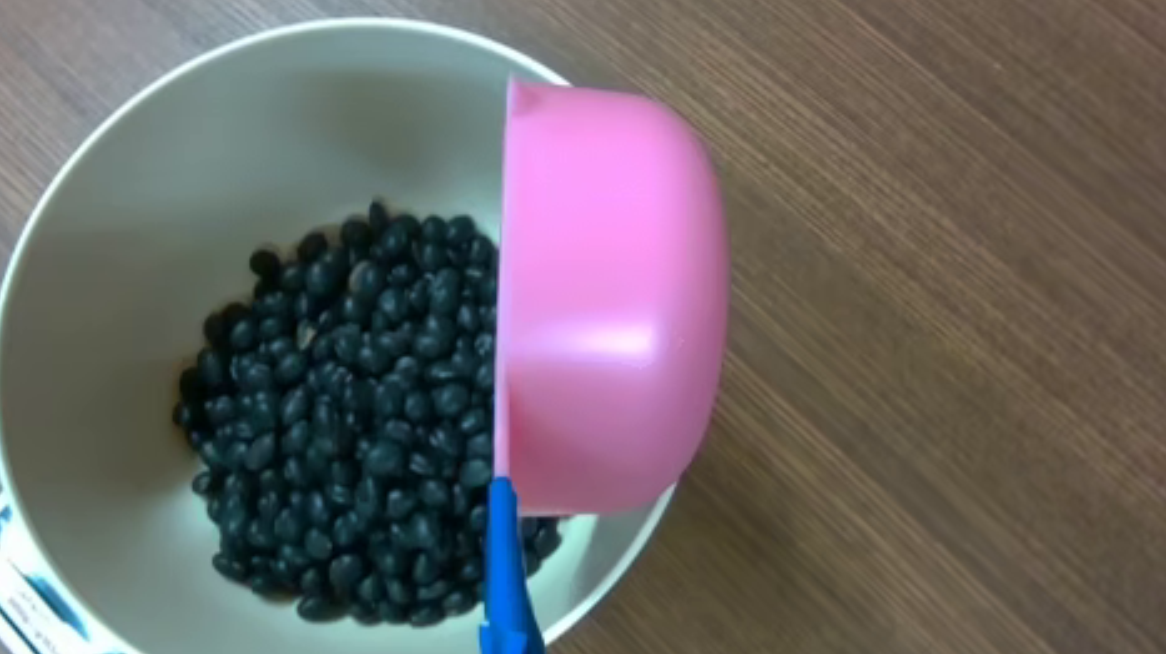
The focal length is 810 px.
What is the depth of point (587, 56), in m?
0.311
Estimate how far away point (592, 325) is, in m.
0.123
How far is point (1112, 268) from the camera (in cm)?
28.3
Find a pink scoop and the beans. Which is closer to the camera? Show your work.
Pink scoop: at (605, 308), depth: about 12.3 cm
Beans: at (345, 410), depth: about 22.3 cm
Depths: 12.3 < 22.3
Closer: pink scoop
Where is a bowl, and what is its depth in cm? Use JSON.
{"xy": [83, 258], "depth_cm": 20.8}
